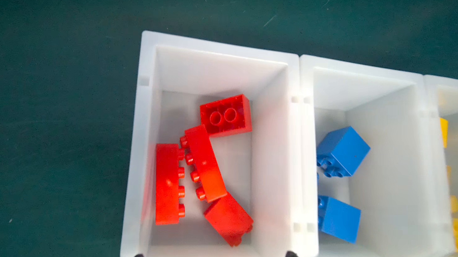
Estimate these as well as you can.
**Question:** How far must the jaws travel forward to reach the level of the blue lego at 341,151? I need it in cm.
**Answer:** 11.4 cm

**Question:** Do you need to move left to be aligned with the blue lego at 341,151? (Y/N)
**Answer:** N

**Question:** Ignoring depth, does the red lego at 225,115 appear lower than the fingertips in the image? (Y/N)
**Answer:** N

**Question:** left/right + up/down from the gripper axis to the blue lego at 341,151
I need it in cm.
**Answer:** right 12.5 cm, down 2.4 cm

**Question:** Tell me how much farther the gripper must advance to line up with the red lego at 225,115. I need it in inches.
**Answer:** 5.0 in

